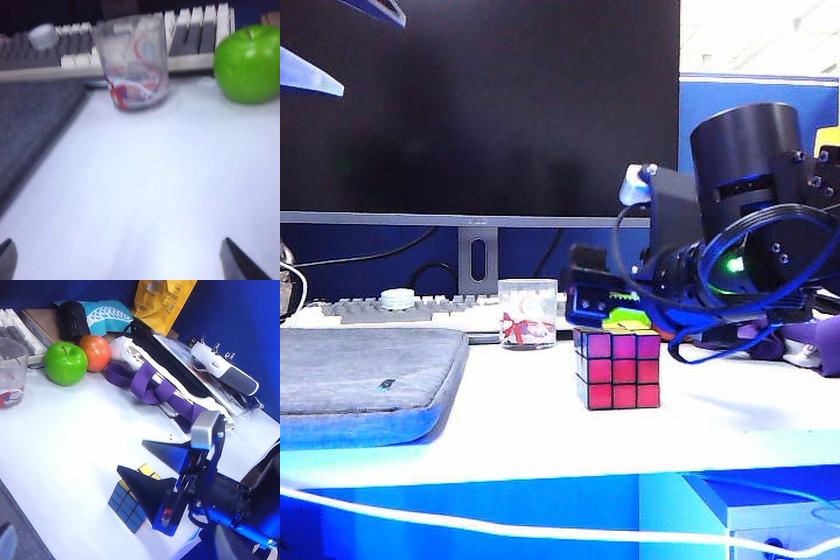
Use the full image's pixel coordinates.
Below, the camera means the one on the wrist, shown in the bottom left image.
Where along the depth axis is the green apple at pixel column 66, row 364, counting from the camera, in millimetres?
The depth is 481 mm.
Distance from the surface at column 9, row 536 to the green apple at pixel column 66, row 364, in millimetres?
Estimated: 425 mm.
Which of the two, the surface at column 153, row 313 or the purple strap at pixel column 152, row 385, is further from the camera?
the surface at column 153, row 313
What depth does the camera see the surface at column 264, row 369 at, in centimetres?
That's 70.6 cm.
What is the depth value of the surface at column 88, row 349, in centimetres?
It's roughly 53.8 cm from the lens.
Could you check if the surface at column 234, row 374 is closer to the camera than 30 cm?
No.
